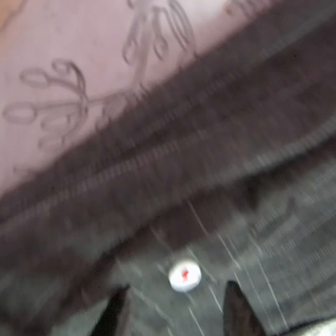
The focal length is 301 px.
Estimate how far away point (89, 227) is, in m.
0.068
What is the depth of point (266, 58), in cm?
6.9
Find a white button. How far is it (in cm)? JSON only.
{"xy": [184, 276], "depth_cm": 10.0}
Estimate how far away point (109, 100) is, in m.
0.067
